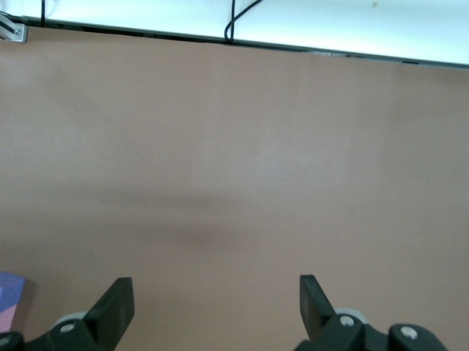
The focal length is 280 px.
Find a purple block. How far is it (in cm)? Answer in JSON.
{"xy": [12, 283], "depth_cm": 61.2}
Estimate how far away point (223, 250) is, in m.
0.63
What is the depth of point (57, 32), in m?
0.65
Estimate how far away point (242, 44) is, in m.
0.65
